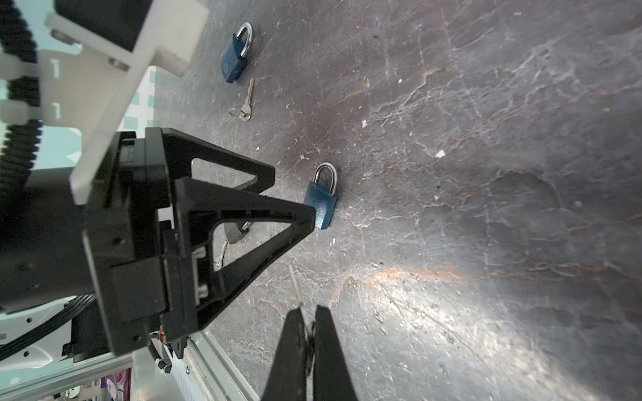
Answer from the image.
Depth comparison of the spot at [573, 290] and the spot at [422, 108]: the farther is the spot at [422, 108].
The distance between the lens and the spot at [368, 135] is 17 cm.
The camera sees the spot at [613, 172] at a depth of 10 cm.
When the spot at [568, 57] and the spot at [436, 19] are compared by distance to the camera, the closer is the spot at [568, 57].
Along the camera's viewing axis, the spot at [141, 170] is 12 cm out.
